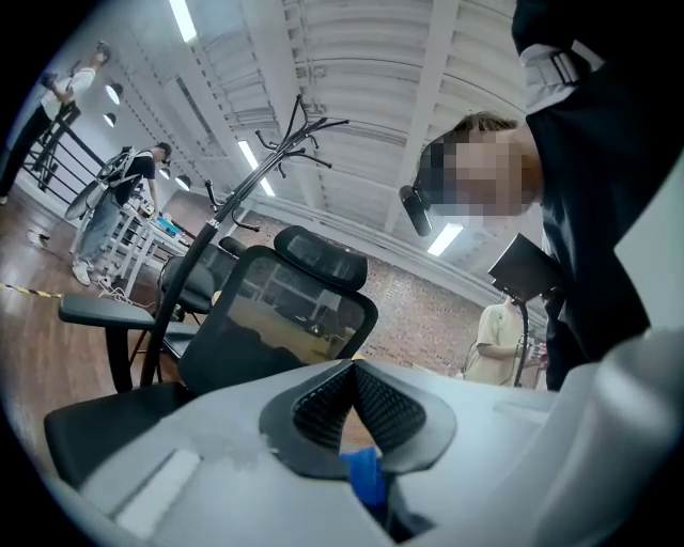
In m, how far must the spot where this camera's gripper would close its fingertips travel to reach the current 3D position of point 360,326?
0.37

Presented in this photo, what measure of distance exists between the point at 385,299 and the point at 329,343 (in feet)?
7.86

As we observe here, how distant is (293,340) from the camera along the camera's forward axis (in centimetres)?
42.0

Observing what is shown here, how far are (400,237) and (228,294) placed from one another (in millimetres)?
2787

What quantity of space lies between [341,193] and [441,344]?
124.18 inches

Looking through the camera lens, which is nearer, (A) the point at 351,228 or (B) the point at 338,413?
(B) the point at 338,413

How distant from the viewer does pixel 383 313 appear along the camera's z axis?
2654mm

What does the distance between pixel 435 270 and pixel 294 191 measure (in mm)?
3027

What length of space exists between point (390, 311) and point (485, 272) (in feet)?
6.07

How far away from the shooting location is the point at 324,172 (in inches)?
88.65

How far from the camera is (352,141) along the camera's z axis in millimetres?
1658

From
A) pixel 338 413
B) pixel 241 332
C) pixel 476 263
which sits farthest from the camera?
pixel 476 263

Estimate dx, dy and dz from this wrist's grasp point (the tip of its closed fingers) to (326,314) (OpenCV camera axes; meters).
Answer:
(-0.069, 0.057, 0.350)

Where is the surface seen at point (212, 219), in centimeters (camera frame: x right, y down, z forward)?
(-41.7, -17.7, 39.7)

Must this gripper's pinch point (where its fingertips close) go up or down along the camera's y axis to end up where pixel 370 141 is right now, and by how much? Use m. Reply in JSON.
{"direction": "up", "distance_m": 1.653}

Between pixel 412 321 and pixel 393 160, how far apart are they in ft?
8.01

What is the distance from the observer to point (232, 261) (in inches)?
59.25

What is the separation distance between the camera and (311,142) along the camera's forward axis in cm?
180.2

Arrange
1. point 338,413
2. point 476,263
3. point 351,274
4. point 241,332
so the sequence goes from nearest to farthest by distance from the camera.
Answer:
1. point 338,413
2. point 241,332
3. point 351,274
4. point 476,263

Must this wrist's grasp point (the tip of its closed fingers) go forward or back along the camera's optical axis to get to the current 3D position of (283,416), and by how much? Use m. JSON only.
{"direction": "back", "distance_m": 0.062}

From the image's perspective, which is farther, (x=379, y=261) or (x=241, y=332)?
(x=379, y=261)

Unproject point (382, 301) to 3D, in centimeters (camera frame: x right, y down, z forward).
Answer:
(58.5, 42.8, 270.3)

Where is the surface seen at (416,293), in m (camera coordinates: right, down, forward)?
(1.228, 0.296, 2.765)

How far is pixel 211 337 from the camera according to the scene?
1.210ft

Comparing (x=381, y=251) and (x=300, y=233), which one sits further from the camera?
(x=381, y=251)

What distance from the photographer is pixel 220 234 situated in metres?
2.92

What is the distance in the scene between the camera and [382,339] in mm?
2546
